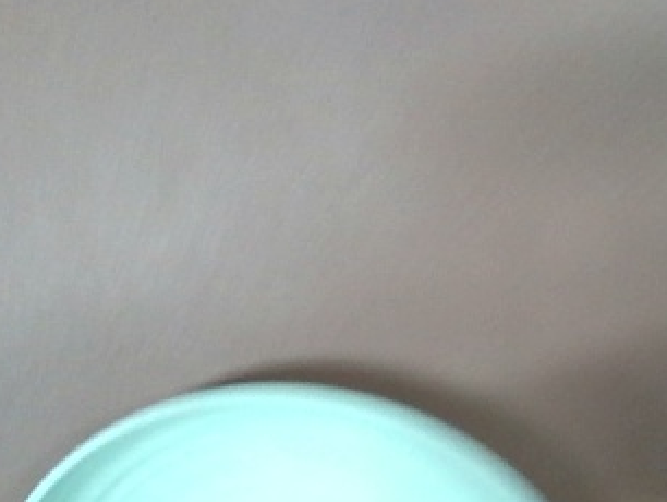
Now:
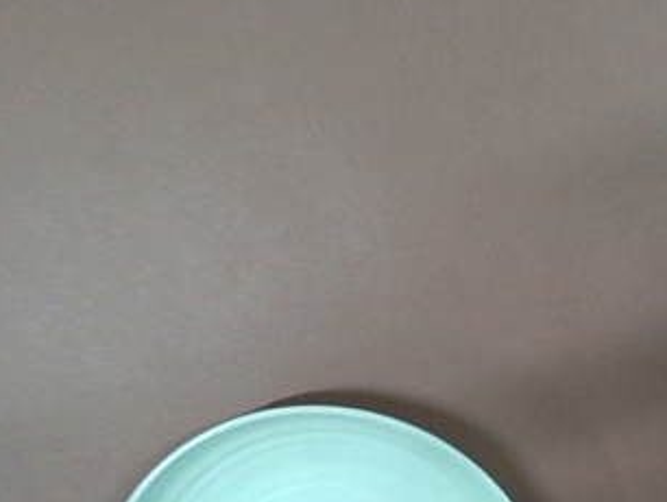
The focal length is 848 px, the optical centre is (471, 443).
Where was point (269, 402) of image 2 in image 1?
[223, 374]
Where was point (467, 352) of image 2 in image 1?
[505, 312]
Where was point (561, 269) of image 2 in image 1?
[647, 196]
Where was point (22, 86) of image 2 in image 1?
out of view
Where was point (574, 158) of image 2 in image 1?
out of view
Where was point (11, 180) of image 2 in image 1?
out of view
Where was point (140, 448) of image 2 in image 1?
[45, 432]
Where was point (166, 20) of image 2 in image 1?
out of view
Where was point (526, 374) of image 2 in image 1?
[587, 346]
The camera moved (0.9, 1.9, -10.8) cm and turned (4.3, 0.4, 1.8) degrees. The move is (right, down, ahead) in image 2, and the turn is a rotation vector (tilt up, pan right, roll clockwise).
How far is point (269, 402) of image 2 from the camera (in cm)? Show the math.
Match in image 1: (223, 374)
Lens distortion: small
With the camera's turn undone = (223, 374) rotated by (-4.3, -0.4, -1.8) degrees = (216, 446)
Parallax in x = 216 - 269 = -53 px
Pixels from centre = 216 - 471 = -255 px
Depth = (focal length * move right - pixels from centre * move ahead) / parallax = (848 * 0.9 - (-255) * (-10.8)) / (-53) = (763.2 - 2754) / (-53) = -1990.8 / (-53) = 37.6 cm
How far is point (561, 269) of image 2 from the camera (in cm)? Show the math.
Match in image 1: (647, 196)
Lens distortion: small
With the camera's turn undone = (647, 196) rotated by (-4.3, -0.4, -1.8) degrees = (631, 259)
Parallax in x = 631 - 561 = 70 px
Pixels from centre = 631 - 471 = 160 px
Depth = (focal length * move right - pixels from centre * move ahead) / parallax = (848 * 0.9 - 160 * (-10.8)) / 70 = (763.2 - (-1728)) / 70 = 2491.2 / 70 = 35.6 cm
